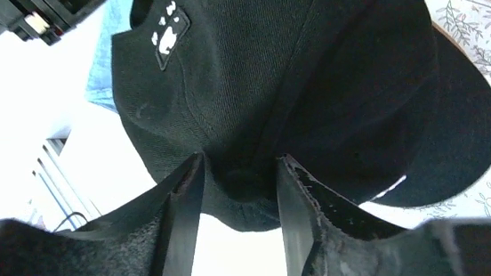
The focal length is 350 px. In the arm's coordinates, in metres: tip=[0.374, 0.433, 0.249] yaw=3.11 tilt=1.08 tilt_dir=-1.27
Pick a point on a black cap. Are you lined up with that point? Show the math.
Black cap: at (286, 38)
Where the gripper would land if it went straight down: (240, 157)
Error right in the image ≈ 0.018 m
Error up in the image ≈ 0.052 m
Image right, in the arm's axes = (cos(yaw), sin(yaw)) = (cos(3.11), sin(3.11)) = (-1.000, 0.032)
Image up, in the arm's axes = (-sin(yaw), cos(yaw)) = (-0.032, -1.000)
Move = error right * image right + error up * image up = 0.018 * (-1.000, 0.032) + 0.052 * (-0.032, -1.000) = (-0.020, -0.051) m
Target = tip + move = (0.374, 0.433) + (-0.020, -0.051) = (0.354, 0.382) m
Length of the move = sqrt((-0.020)^2 + (-0.051)^2) = 0.055 m
Lined up (within 0.02 m)? 0.055 >= 0.02, so no
